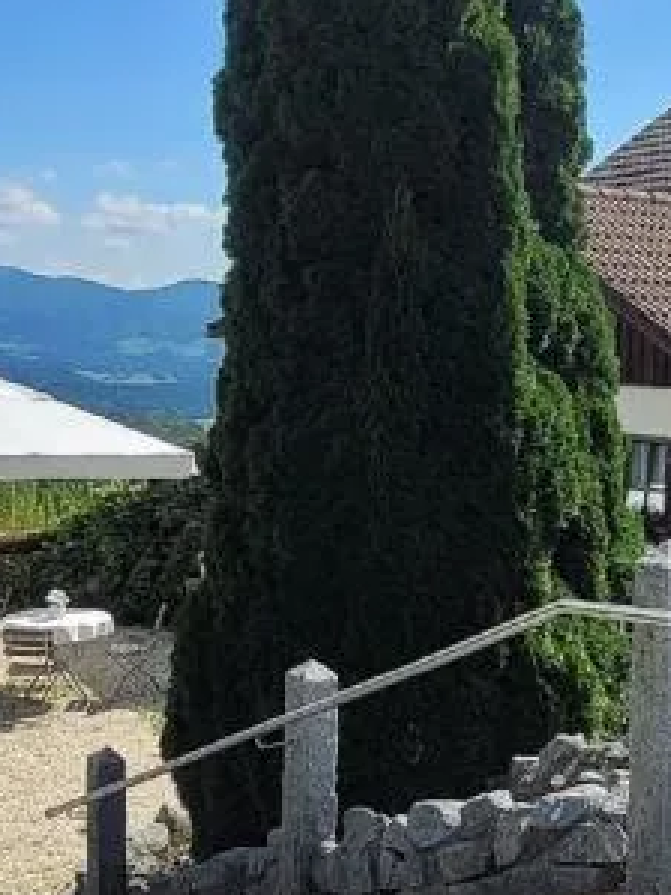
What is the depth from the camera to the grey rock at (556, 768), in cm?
639.1
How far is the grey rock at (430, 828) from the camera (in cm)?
586.3
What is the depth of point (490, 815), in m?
5.746
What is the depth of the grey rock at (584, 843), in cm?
540.2
